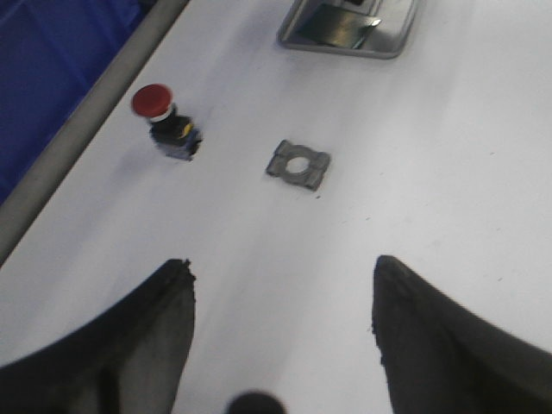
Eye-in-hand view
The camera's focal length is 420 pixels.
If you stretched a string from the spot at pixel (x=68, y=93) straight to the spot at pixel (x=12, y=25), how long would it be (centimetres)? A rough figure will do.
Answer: About 9 cm
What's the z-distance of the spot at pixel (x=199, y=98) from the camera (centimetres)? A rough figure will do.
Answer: About 48 cm
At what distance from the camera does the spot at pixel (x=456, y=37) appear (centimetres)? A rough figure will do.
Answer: About 45 cm
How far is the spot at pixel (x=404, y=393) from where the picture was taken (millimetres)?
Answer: About 96 mm
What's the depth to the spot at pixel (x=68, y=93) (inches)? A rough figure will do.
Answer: About 18 in
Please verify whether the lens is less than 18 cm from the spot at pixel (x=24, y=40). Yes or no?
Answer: No
